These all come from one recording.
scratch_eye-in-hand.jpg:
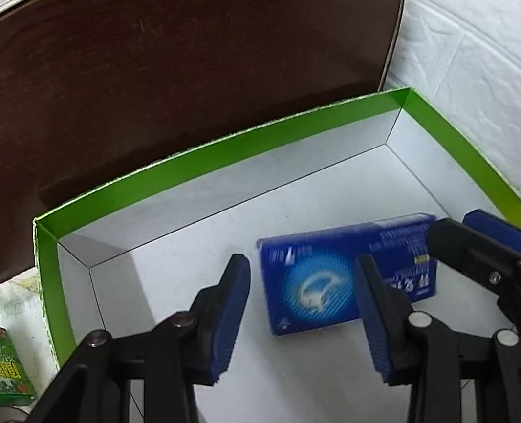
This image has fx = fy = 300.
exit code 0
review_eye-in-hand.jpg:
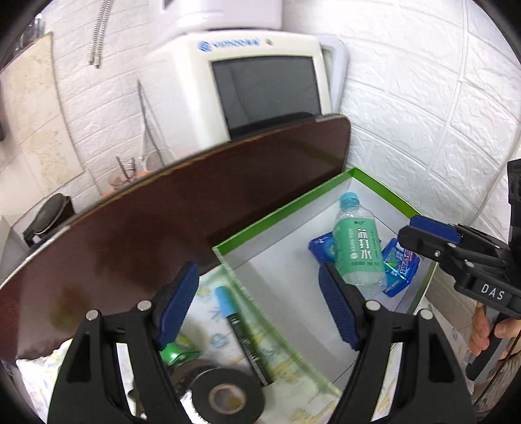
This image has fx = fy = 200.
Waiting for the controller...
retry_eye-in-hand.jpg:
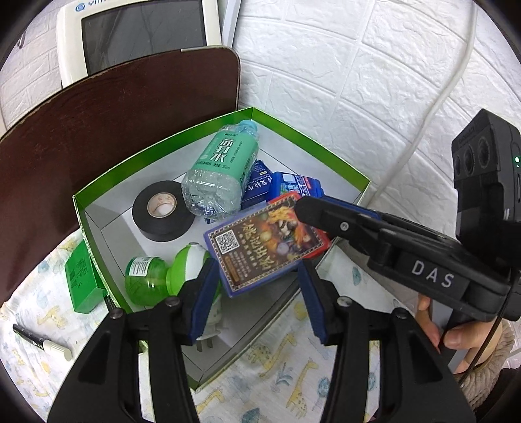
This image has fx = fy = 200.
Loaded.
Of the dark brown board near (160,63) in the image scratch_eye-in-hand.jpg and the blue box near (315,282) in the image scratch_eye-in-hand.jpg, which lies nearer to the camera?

the dark brown board

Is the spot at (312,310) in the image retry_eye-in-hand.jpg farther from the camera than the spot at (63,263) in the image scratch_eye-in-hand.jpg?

nope

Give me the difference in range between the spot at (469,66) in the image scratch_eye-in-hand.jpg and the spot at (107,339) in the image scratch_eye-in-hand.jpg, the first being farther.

69 millimetres

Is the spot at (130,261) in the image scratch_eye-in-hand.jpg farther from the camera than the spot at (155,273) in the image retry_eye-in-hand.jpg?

yep

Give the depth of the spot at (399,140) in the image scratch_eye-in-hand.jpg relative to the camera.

236 millimetres

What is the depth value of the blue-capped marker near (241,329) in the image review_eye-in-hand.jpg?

201 millimetres

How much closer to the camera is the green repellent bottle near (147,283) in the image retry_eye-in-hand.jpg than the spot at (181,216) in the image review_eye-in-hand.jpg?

39 millimetres

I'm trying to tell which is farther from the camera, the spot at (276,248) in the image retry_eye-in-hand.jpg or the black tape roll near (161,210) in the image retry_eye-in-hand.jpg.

the black tape roll near (161,210) in the image retry_eye-in-hand.jpg

